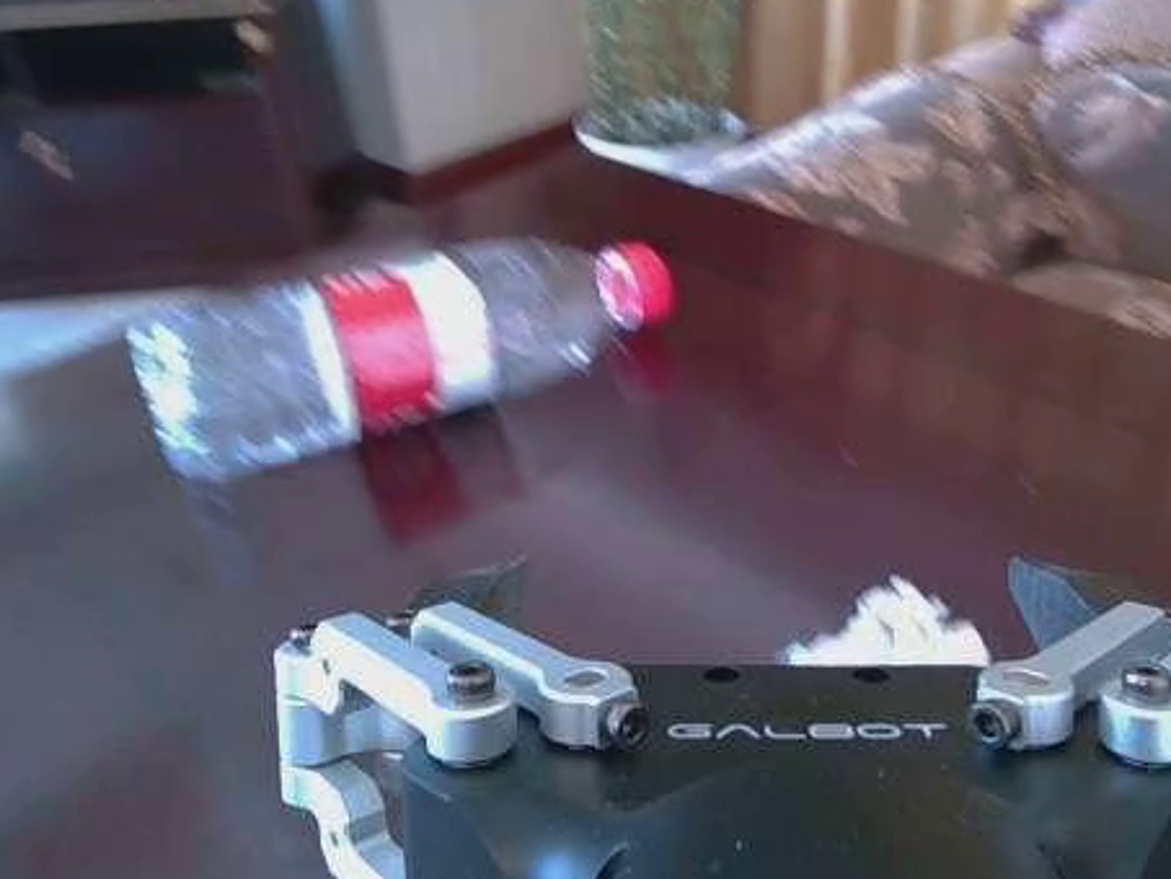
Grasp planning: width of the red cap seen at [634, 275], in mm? Around 33 mm across.
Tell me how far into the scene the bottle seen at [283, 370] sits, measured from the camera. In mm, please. The depth is 366 mm.
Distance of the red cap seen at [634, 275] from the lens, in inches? It's about 17.4 in away.
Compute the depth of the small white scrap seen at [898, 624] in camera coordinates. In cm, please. It's roughly 31.6 cm from the lens.
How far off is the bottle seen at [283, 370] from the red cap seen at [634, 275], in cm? ~14.9 cm
